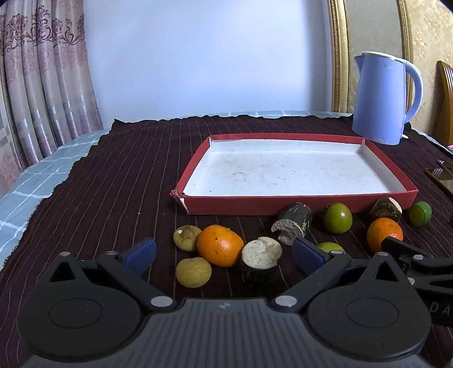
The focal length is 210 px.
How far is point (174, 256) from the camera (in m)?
0.20
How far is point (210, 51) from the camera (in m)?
0.77
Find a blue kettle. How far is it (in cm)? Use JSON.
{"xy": [379, 119], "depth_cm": 39.2}
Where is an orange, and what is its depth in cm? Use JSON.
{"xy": [219, 244], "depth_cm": 16.9}
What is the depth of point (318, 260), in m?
0.09
